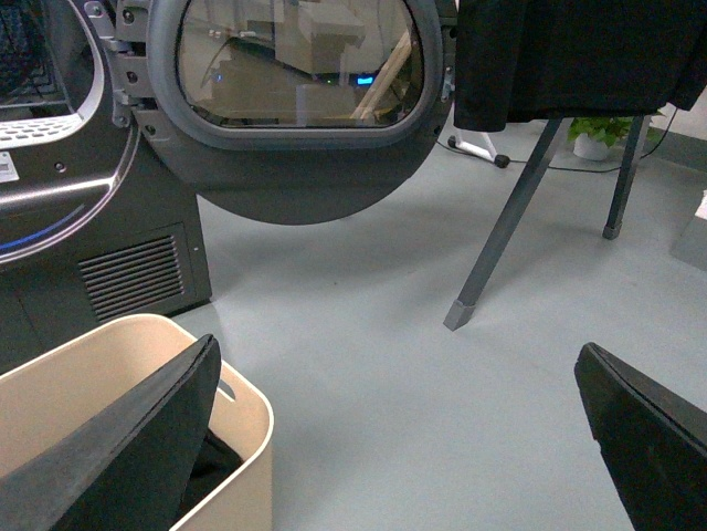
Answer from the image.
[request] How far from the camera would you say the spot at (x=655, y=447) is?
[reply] Roughly 8 cm from the viewpoint.
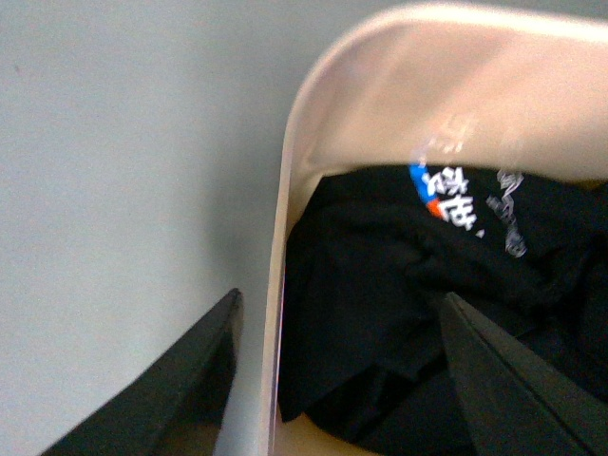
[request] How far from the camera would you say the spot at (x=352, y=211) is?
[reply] Roughly 30 cm from the viewpoint.
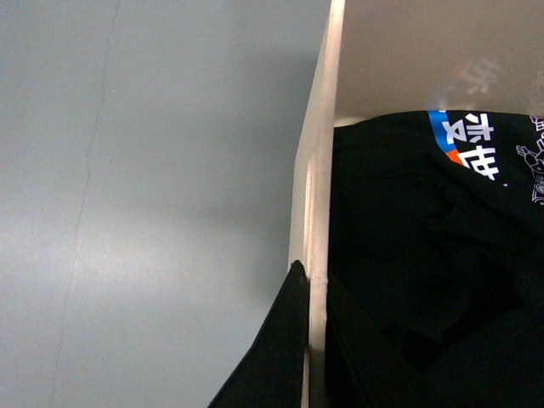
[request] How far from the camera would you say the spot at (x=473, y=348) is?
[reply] Roughly 24 cm from the viewpoint.
